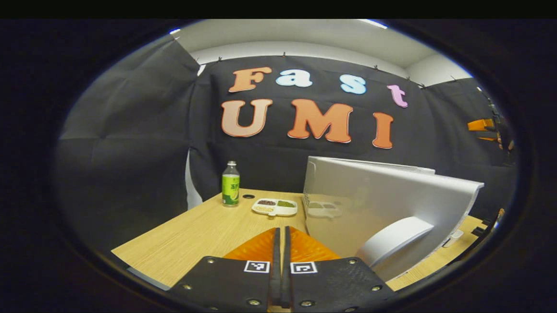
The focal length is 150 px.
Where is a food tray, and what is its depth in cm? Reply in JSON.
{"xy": [275, 207], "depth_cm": 58.0}
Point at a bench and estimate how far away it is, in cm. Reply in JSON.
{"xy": [199, 233], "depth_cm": 32.2}
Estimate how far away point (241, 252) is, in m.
0.094
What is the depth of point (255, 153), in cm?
90.5
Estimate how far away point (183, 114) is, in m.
0.829
